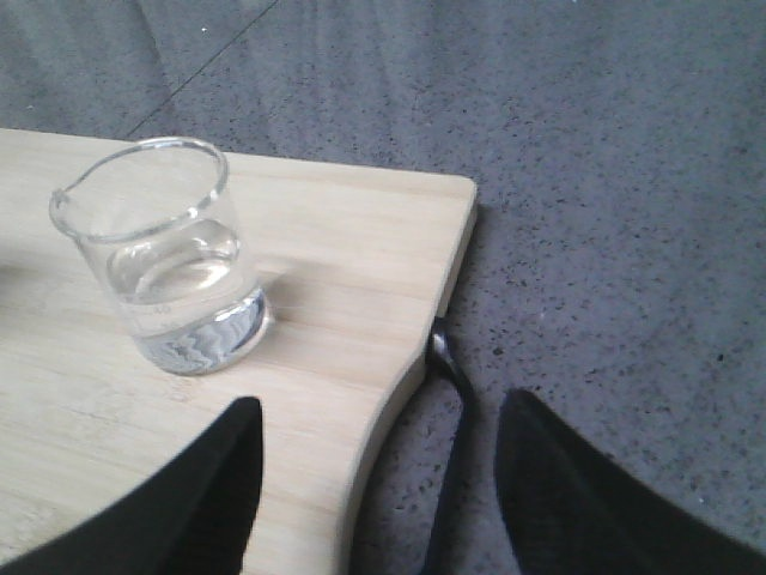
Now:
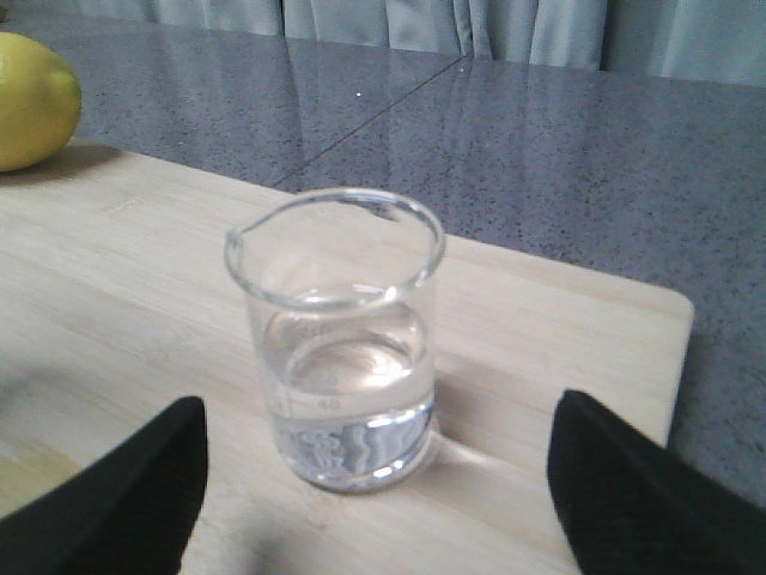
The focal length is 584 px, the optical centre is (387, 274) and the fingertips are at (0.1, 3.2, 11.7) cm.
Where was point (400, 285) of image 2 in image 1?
[197, 205]
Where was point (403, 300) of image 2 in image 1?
[208, 217]
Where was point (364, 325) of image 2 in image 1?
[190, 245]
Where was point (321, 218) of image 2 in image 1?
[131, 167]
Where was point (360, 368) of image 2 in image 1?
[192, 277]
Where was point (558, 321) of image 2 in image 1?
[370, 217]
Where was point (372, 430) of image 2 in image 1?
[218, 324]
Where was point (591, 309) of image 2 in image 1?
[397, 203]
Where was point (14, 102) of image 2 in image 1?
out of view
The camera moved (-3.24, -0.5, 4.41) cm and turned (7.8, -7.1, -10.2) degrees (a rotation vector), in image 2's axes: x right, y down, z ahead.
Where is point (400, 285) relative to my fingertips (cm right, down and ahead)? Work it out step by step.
Same point in image 1: (197, 205)
Lens distortion: small
With the camera's turn undone = (197, 205) rotated by (-7.8, 7.1, 10.2) degrees = (283, 260)
Parallax in x = 283 - 400 = -117 px
Pixels from centre = 283 - 387 = -104 px
Depth = (focal length × move right - pixels from centre × move ahead) / parallax = (584 × (-3.24) - (-104) × 4.41) / (-117) = (-1892.16 - (-458.64)) / (-117) = -1433.52 / (-117) = 12.3 cm
Right of the camera = (x - centre x) × depth / focal length = (400 - 387) × 12.3 / 584 = 0.3 cm
Down from the camera = (y - centre y) × depth / focal length = (285 - 274) × 12.3 / 584 = 0.2 cm
Offset = (right, down, depth) - fingertips = (0.3, 0.2, 12.3) - (0.1, 3.2, 11.7) = (0.2, -3.0, 0.6) cm
Between the fingers? no
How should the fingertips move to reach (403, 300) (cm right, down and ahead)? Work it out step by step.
Same point in image 1: (208, 217)
Lens distortion: small
With the camera's turn undone = (208, 217) rotated by (-7.8, 7.1, 10.2) degrees = (291, 273)
Parallax in x = 291 - 403 = -112 px
Pixels from centre = 291 - 387 = -96 px
Depth = (focal length × move right - pixels from centre × move ahead) / parallax = (584 × (-3.24) - (-96) × 4.41) / (-112) = (-1892.16 - (-423.36)) / (-112) = -1468.8 / (-112) = 13.1 cm
Right of the camera = (x - centre x) × depth / focal length = (403 - 387) × 13.1 / 584 = 0.4 cm
Down from the camera = (y - centre y) × depth / focal length = (300 - 274) × 13.1 / 584 = 0.6 cm
Offset = (right, down, depth) - fingertips = (0.4, 0.6, 13.1) - (0.1, 3.2, 11.7) = (0.3, -2.6, 1.4) cm
Between the fingers? no
